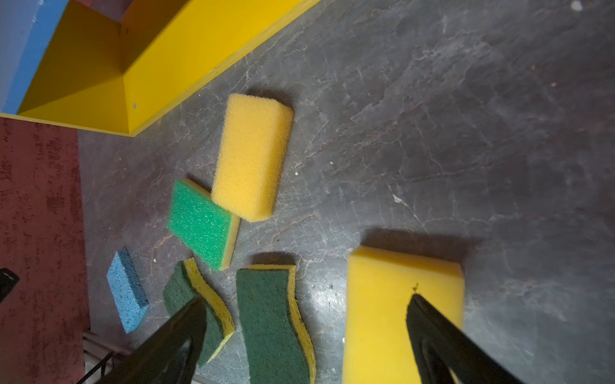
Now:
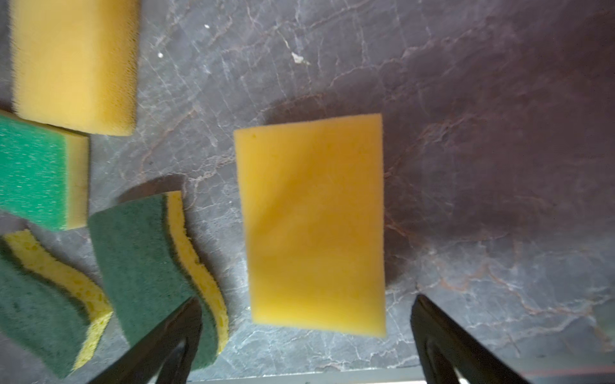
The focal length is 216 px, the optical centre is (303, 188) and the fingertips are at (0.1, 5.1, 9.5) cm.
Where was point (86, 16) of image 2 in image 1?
[262, 158]
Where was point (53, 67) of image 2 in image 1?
[237, 180]
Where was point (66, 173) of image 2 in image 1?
[228, 236]
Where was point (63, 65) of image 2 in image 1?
[243, 180]
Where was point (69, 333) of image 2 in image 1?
[211, 340]
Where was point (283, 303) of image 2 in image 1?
out of view
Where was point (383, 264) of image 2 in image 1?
out of view
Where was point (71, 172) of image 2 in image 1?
[230, 235]
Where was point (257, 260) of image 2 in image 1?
[353, 350]
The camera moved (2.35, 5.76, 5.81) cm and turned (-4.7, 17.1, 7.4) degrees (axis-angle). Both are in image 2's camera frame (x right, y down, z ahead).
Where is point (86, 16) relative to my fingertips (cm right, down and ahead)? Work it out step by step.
Same point in image 1: (262, 158)
Lens distortion: small
With the camera's turn undone = (262, 158) rotated by (4.7, -17.1, -7.4) degrees = (182, 146)
Parallax in y = 146 - 16 = 130 px
Pixels from centre = 146 - 188 = -42 px
Depth = (focal length × move down - pixels from centre × move ahead) / parallax = (216 × 5.76 - (-42) × 5.81) / 130 = (1244.16 - (-244.02)) / 130 = 1488.18 / 130 = 11.4 cm
Right of the camera ≈ -11.5 cm
Down from the camera ≈ -8.5 cm
From the fingertips = (right, down, depth) - fingertips = (-11.5, -8.5, 11.4) - (0.1, 5.1, 9.5) = (-11.6, -13.6, 1.9) cm
Between the fingers? no
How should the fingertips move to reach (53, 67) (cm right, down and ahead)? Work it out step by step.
Same point in image 1: (237, 180)
Lens distortion: small
With the camera's turn undone = (237, 180) rotated by (4.7, -17.1, -7.4) degrees = (154, 174)
Parallax in y = 174 - 67 = 107 px
Pixels from centre = 174 - 188 = -14 px
Depth = (focal length × move down - pixels from centre × move ahead) / parallax = (216 × 5.76 - (-14) × 5.81) / 107 = (1244.16 - (-81.34)) / 107 = 1325.5 / 107 = 12.4 cm
Right of the camera ≈ -14.4 cm
Down from the camera ≈ -6.5 cm
From the fingertips = (right, down, depth) - fingertips = (-14.4, -6.5, 12.4) - (0.1, 5.1, 9.5) = (-14.5, -11.6, 2.9) cm
Between the fingers? no
